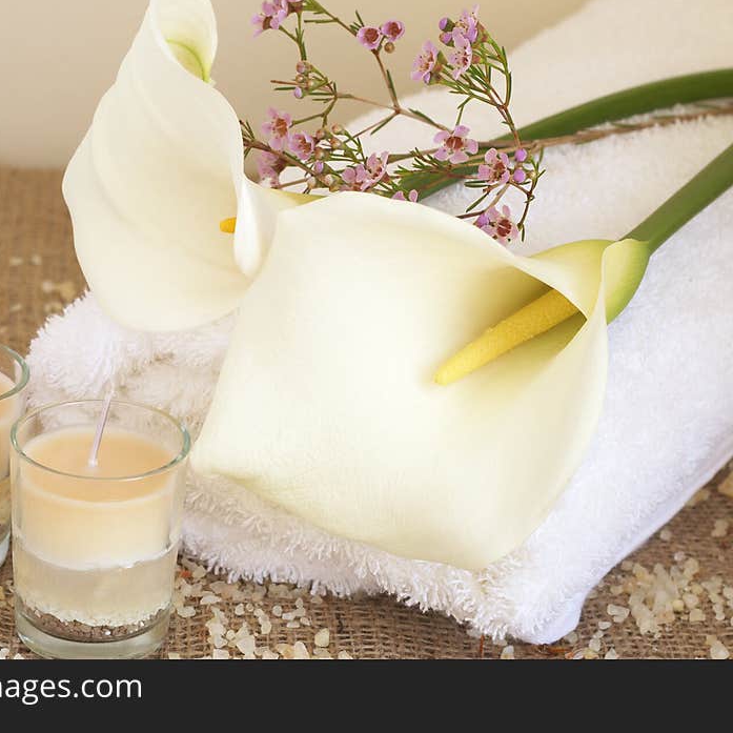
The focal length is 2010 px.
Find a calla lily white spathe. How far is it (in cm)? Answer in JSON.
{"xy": [385, 395], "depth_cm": 53.8}
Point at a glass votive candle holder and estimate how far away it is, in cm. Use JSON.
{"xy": [95, 527], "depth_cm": 57.6}
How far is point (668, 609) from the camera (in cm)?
66.3
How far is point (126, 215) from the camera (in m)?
0.574
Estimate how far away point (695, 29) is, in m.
0.779
